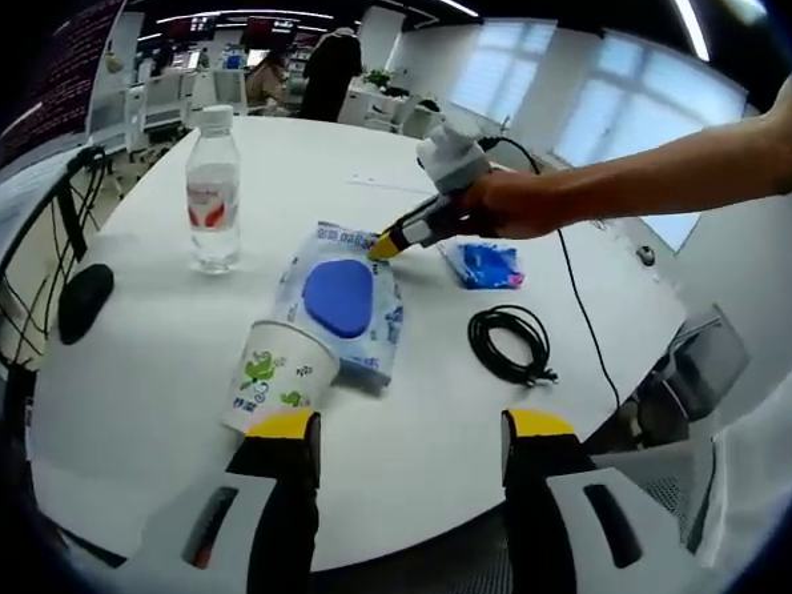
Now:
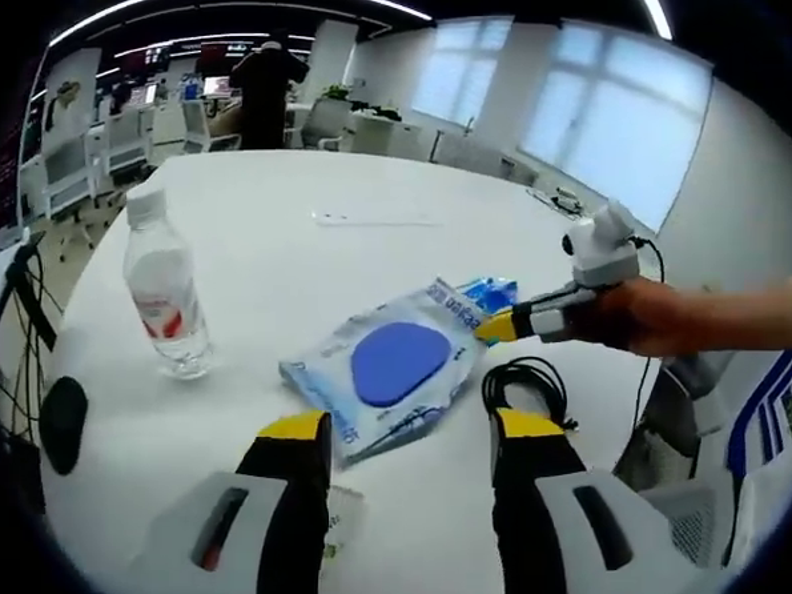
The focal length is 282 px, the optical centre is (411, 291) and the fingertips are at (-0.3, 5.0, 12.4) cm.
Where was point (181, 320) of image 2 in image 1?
[223, 212]
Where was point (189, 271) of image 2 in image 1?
[238, 178]
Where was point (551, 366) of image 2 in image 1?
[535, 317]
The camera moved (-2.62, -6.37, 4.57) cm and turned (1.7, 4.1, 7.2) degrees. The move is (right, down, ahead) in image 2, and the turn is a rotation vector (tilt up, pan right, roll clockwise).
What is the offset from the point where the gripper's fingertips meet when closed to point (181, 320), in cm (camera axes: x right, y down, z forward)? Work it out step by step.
Same point in image 1: (223, 212)
Lens distortion: too large to triangulate
Depth by eye ≈ 15.4 cm
Right of the camera ≈ -16.8 cm
Down from the camera ≈ 2.1 cm
Offset = (right, down, depth) - fingertips = (-16.8, 2.1, 15.4) - (-0.3, 5.0, 12.4) = (-16.5, -2.9, 3.0) cm
Between the fingers? no
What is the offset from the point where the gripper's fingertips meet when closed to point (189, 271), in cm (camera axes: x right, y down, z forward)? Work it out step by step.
Same point in image 1: (238, 178)
Lens distortion: too large to triangulate
Depth by eye ≈ 16.2 cm
Right of the camera ≈ -16.6 cm
Down from the camera ≈ -1.5 cm
Offset = (right, down, depth) - fingertips = (-16.6, -1.5, 16.2) - (-0.3, 5.0, 12.4) = (-16.3, -6.5, 3.8) cm
Between the fingers? no
